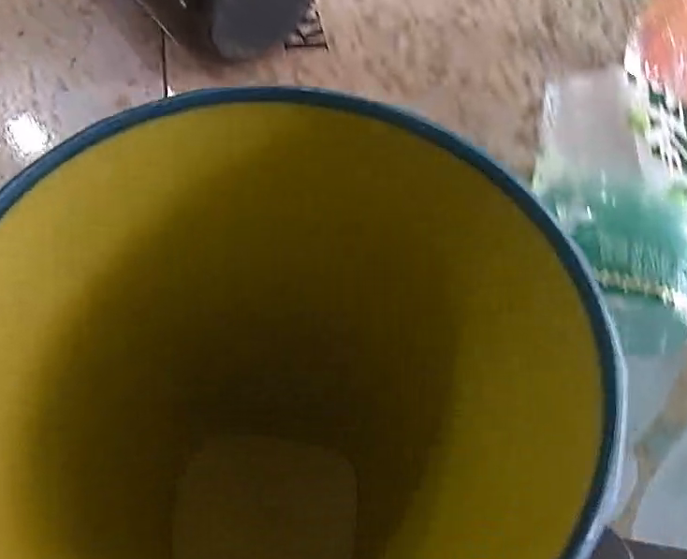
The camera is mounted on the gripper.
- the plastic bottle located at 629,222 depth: 5.7 inches.
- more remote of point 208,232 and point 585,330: Point 208,232.
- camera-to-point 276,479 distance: 5.8 inches.
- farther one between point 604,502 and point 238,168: Point 238,168.
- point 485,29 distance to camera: 9.8 inches.
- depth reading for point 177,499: 5.5 inches.
